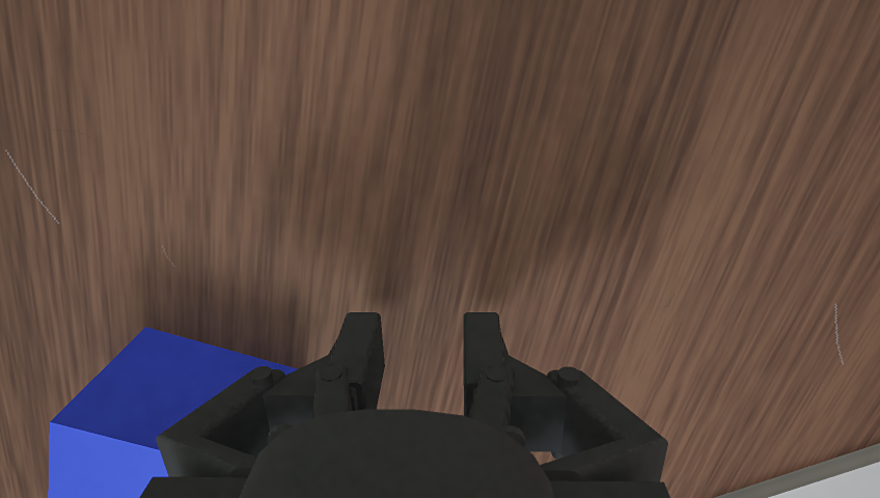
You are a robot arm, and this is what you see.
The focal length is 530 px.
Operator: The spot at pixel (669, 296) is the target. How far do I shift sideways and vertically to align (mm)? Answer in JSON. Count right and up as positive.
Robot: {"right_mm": 69, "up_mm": 5}
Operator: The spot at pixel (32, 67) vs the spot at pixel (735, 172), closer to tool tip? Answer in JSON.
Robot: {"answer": "spot at pixel (735, 172)"}
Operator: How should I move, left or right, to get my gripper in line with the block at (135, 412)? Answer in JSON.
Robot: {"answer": "left"}
